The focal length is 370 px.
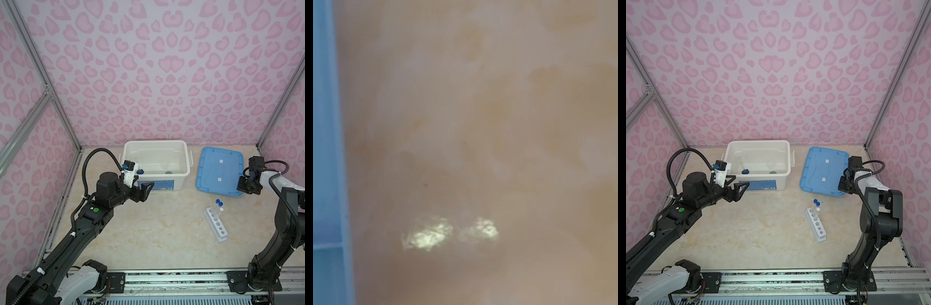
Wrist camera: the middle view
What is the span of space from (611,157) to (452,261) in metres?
0.06

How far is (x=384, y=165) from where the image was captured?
11.8cm

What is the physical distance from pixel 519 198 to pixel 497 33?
0.157ft

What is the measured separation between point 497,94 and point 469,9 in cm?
2.6

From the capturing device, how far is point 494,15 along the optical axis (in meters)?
0.13

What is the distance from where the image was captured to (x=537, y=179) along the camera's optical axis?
130 mm

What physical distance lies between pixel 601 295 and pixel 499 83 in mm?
73

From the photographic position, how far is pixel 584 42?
0.13 m

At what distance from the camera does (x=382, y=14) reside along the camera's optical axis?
0.12 metres

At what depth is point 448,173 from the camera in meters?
0.12

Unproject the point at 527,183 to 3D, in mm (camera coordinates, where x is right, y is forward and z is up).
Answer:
(18, 129, -10)

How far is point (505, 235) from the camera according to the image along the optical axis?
12.7 centimetres

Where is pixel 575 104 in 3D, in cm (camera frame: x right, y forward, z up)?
(3.1, 13.3, 1.3)

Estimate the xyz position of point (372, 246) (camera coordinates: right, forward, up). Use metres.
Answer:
(-0.030, 0.116, -0.029)

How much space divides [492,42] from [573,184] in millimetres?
49

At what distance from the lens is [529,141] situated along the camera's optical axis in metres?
0.13

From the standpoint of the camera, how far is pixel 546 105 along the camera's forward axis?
13.0cm
